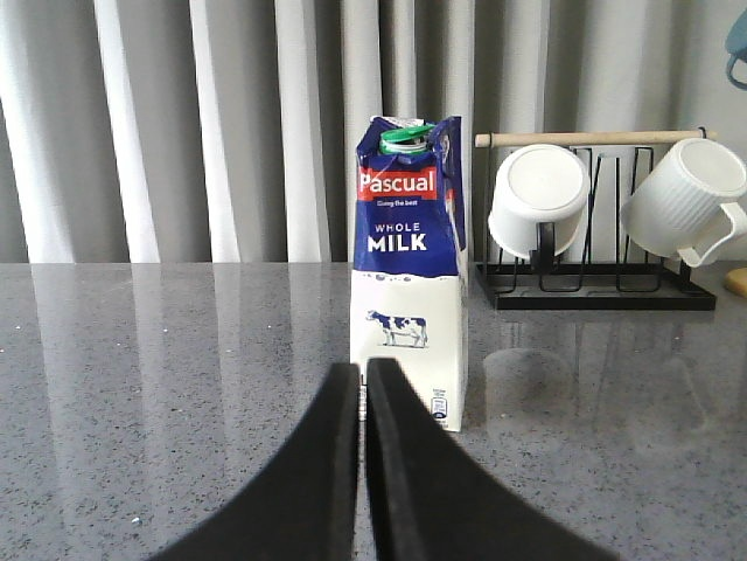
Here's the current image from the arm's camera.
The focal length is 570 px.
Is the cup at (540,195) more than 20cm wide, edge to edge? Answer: No
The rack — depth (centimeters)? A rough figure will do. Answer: 66
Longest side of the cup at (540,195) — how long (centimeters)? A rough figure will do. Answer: 12
